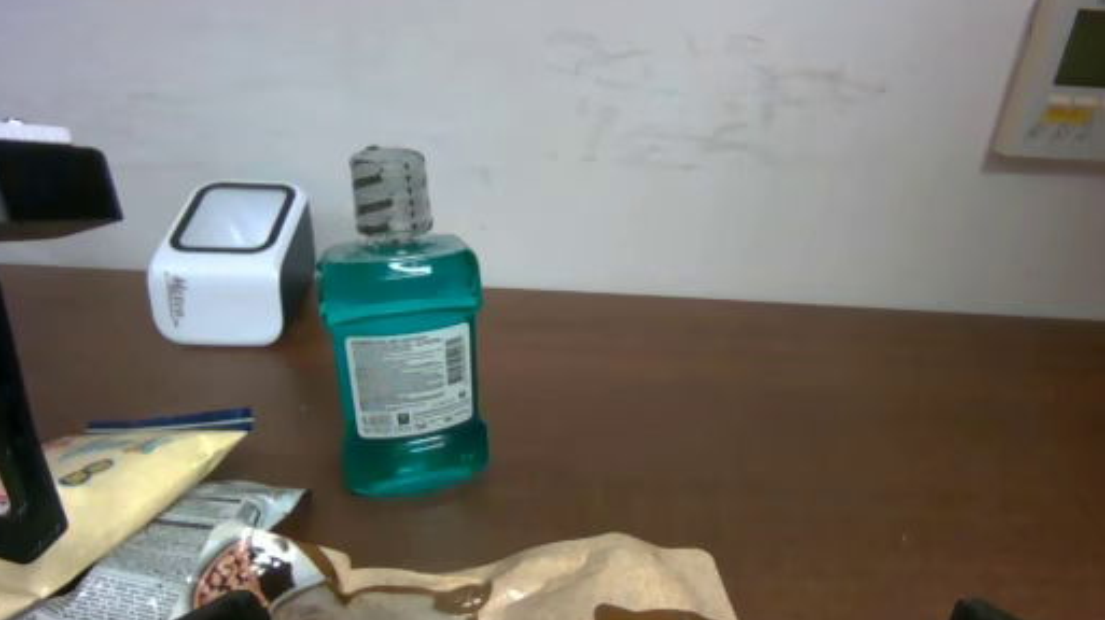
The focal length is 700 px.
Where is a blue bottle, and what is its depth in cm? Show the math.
Pixel: (401, 276)
Edges: (329, 325), (477, 312)
Apparent size = sqrt((477 - 329)**2 + (325 - 312)**2) = 149 px
Actual size ~ 6.8 cm
Distance from the camera = focal length * actual size / apparent size = 700 * 6.8 / 149 = 31.9 cm
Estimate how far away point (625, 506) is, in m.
0.378
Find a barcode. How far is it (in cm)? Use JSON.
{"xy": [459, 341], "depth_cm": 34.5}
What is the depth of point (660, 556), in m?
0.308
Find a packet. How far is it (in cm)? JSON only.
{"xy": [123, 466], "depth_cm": 29.5}
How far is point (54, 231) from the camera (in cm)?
22.6
